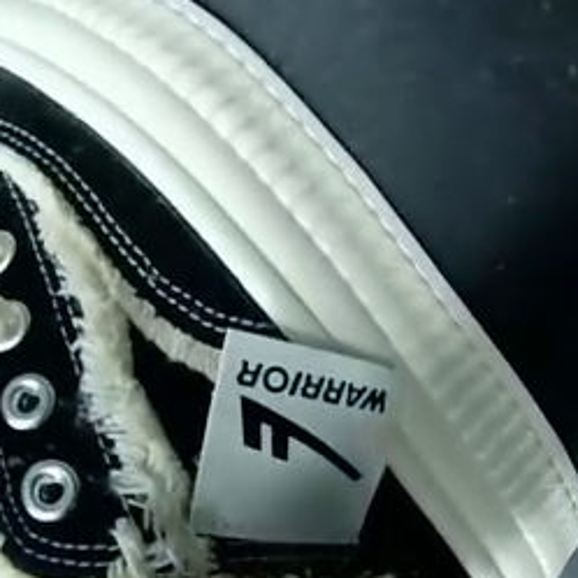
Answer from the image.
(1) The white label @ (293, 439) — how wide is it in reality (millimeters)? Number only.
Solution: 34
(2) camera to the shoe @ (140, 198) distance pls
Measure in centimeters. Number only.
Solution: 8.9
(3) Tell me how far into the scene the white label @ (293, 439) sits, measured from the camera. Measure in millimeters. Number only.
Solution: 87
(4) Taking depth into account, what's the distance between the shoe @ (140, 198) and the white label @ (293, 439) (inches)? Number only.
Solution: 2.1
